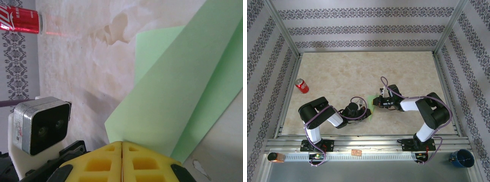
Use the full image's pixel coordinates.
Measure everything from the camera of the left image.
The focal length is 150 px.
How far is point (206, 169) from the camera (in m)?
0.084
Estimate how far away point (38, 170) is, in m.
0.133
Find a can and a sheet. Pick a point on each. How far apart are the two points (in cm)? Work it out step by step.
Can: pixel (19, 19), depth: about 40.6 cm
Sheet: pixel (178, 87), depth: about 8.1 cm
Offset across the image: about 37.0 cm
Depth offset = 40.6 - 8.1 = 32.5 cm
Straight-line distance = sqrt(offset across the image^2 + depth offset^2) = sqrt(37.0^2 + 32.5^2) = 49.2 cm
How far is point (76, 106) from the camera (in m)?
0.254
